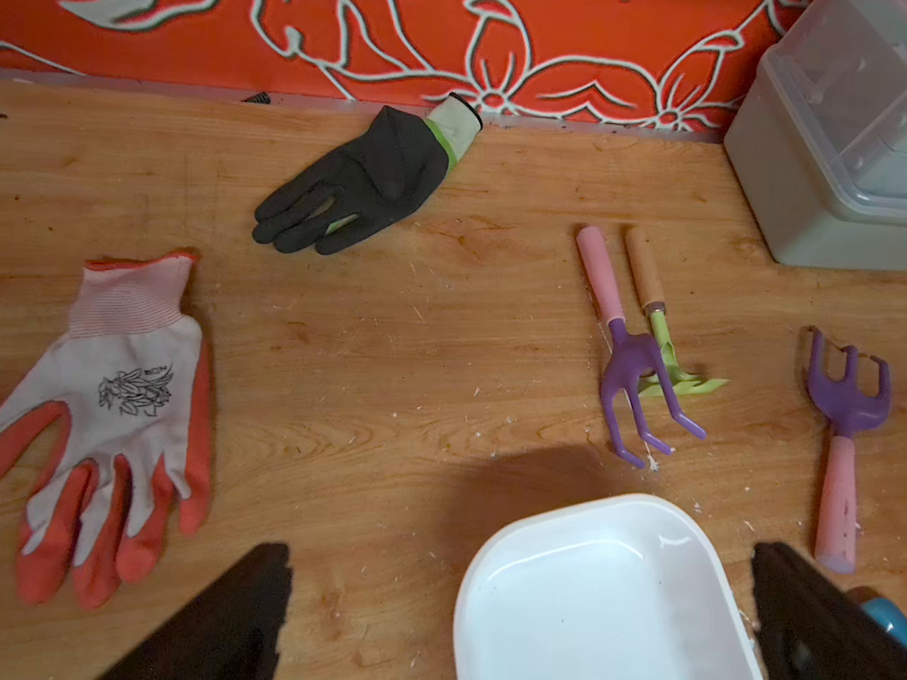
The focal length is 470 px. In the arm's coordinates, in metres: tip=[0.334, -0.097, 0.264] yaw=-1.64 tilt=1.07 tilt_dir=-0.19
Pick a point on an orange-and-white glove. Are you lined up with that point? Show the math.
Orange-and-white glove: at (117, 379)
Going straight down, the gripper lands at: (429, 610)
Gap right in the picture ≈ -0.216 m
Gap up in the picture ≈ 0.117 m
Picture right, in the arm's axes = (cos(yaw), sin(yaw)) = (cos(-1.64), sin(-1.64)) = (-0.069, -0.998)
Picture up, in the arm's axes = (-sin(yaw), cos(yaw)) = (0.998, -0.069)
Move = gap right * picture right + gap up * picture up = -0.216 * (-0.069, -0.998) + 0.117 * (0.998, -0.069) = (0.132, 0.207) m
New position = tip + move = (0.334, -0.097) + (0.132, 0.207) = (0.466, 0.110) m
Length of the move = sqrt(0.132^2 + 0.207^2) = 0.246 m
Lined up (within 0.02 m)? 0.246 >= 0.02, so no
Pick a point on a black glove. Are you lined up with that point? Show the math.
Black glove: at (378, 176)
Going straight down, the gripper lands at: (429, 610)
Gap right in the picture ≈ -0.080 m
Gap up in the picture ≈ 0.315 m
Picture right, in the arm's axes = (cos(yaw), sin(yaw)) = (cos(-1.64), sin(-1.64)) = (-0.069, -0.998)
Picture up, in the arm's axes = (-sin(yaw), cos(yaw)) = (0.998, -0.069)
Move = gap right * picture right + gap up * picture up = -0.080 * (-0.069, -0.998) + 0.315 * (0.998, -0.069) = (0.320, 0.058) m
New position = tip + move = (0.334, -0.097) + (0.320, 0.058) = (0.654, -0.039) m
Length of the move = sqrt(0.320^2 + 0.058^2) = 0.325 m
Lined up (within 0.02 m)? 0.325 >= 0.02, so no
